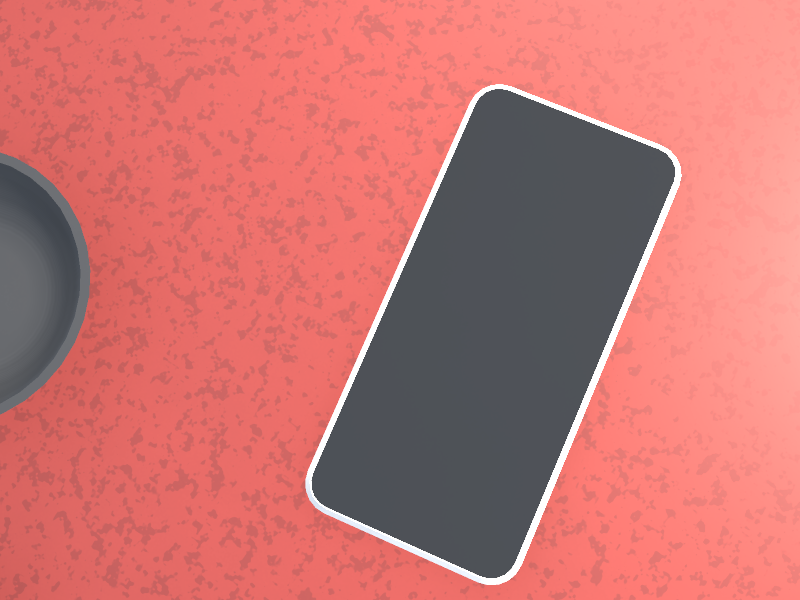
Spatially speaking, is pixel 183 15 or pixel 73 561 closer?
pixel 73 561

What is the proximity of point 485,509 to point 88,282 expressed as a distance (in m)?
0.136

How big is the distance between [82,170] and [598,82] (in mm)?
168

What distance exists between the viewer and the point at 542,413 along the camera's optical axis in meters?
0.374

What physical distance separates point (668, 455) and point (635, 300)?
4.8 cm

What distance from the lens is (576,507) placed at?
1.236 ft

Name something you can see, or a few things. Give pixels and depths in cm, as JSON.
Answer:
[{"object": "phone", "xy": [493, 333], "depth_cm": 37.9}]

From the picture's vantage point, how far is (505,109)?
39.0cm

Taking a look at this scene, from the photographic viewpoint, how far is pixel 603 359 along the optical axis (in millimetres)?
376

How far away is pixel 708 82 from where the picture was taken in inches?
15.54

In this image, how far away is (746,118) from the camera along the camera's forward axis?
1.286 ft

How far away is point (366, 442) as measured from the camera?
37.6 cm

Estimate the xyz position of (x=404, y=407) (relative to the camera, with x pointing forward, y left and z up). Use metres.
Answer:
(0.377, -0.001, -0.032)

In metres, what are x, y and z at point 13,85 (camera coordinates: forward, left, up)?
(0.412, 0.127, 0.071)

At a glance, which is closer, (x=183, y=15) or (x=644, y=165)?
(x=644, y=165)

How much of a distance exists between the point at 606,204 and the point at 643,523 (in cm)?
9.7

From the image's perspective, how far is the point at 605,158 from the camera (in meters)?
0.385

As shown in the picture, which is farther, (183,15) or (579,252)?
(183,15)
